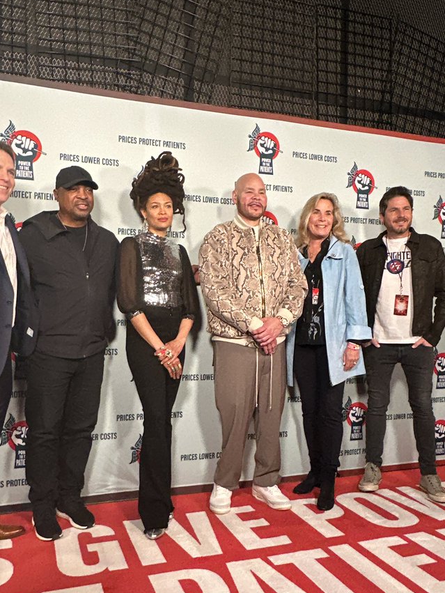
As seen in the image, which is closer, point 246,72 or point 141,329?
point 141,329

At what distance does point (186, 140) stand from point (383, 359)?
1.72 m

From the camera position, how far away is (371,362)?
3.23 meters

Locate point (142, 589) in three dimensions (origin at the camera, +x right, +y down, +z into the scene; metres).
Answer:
(-0.31, 1.13, 2.02)

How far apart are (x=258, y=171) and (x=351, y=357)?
1.25m

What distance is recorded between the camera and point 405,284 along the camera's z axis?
10.5ft

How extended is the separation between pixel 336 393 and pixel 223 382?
0.64 meters

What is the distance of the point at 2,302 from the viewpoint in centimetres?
232

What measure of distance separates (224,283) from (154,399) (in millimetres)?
689

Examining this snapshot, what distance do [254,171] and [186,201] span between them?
475mm

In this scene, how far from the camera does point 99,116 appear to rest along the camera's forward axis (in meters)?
3.00

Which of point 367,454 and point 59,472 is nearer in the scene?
point 59,472

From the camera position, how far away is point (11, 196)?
2.84 meters

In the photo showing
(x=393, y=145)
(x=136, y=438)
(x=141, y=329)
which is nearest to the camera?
(x=141, y=329)

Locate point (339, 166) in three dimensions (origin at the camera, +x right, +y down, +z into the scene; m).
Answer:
(0.75, -0.83, 3.51)

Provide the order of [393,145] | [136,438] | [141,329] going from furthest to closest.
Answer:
[393,145] > [136,438] > [141,329]

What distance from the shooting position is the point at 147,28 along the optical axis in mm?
3673

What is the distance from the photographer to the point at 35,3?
11.3 ft

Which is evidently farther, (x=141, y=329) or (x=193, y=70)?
(x=193, y=70)

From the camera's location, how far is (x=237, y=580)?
6.88 ft

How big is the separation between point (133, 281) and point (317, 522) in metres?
1.52

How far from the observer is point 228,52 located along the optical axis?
3.90m

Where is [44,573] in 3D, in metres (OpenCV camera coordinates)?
(-0.73, 1.13, 2.14)
